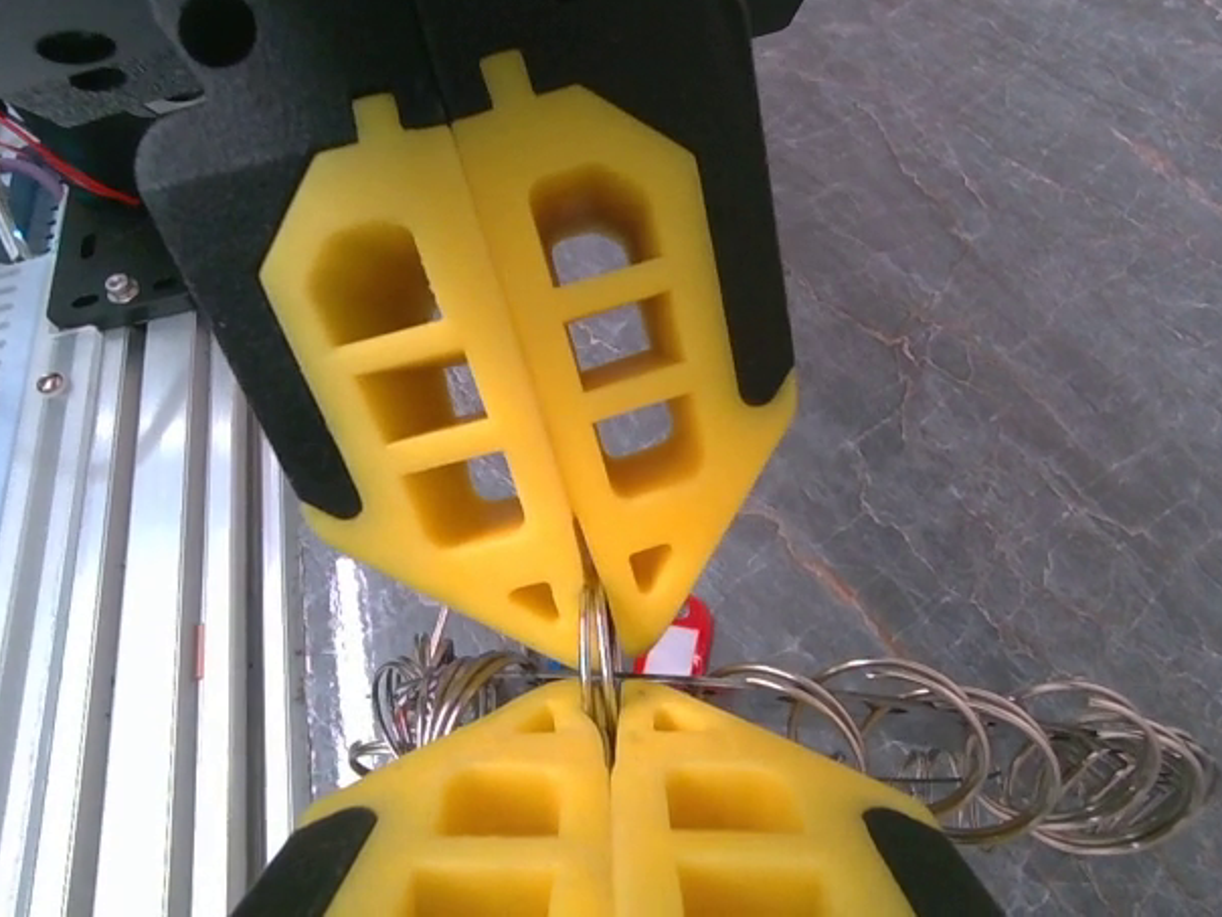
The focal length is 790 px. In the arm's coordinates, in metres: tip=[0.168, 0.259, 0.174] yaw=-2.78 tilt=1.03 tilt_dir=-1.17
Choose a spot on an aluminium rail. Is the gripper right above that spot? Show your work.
Aluminium rail: pixel (83, 553)
Spot straight below the gripper: (656, 845)
Gap right in the image ≈ -0.207 m
Gap up in the image ≈ 0.097 m
Image right, in the arm's axes = (cos(yaw), sin(yaw)) = (cos(-2.78), sin(-2.78)) = (-0.935, -0.354)
Image up, in the arm's axes = (-sin(yaw), cos(yaw)) = (0.354, -0.935)
Move = gap right × image right + gap up × image up = -0.207 × (-0.935, -0.354) + 0.097 × (0.354, -0.935) = (0.228, -0.017) m
Target = tip + move = (0.168, 0.259) + (0.228, -0.017) = (0.396, 0.242) m
Length of the move = √(0.228² + (-0.017)²) = 0.229 m
Lined up (within 0.02 m)? 0.229 ≥ 0.02, so no
